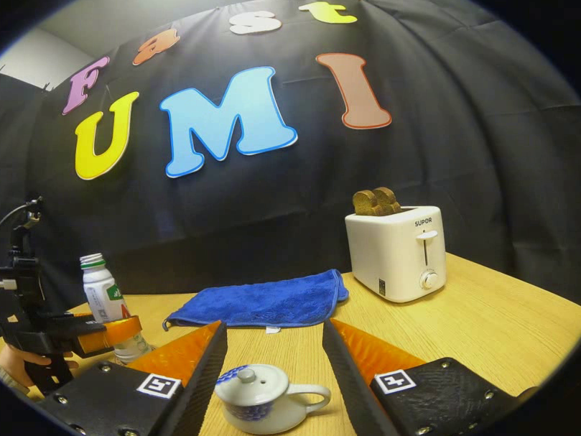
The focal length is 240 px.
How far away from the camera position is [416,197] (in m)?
0.589

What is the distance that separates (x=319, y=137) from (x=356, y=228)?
0.962 ft

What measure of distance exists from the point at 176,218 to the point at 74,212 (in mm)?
468

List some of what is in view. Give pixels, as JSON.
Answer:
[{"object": "teapot", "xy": [265, 407]}]

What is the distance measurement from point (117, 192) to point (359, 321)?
2.463ft

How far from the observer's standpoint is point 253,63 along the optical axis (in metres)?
0.574

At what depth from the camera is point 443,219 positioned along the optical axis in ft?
1.831

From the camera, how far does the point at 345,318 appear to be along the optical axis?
33.3cm

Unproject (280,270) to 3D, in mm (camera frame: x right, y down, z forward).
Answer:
(-25, 155, 583)

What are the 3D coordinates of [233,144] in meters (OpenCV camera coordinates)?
(-0.145, -0.223, 0.566)

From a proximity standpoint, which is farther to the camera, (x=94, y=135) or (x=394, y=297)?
(x=94, y=135)

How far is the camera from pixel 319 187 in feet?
1.893

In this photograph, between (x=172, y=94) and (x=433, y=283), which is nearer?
(x=433, y=283)

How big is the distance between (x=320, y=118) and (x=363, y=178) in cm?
21.5

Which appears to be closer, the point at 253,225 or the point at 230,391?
the point at 230,391

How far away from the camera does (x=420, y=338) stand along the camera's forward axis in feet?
0.724

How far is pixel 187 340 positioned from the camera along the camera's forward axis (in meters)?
0.105

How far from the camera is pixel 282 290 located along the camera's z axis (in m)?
0.435
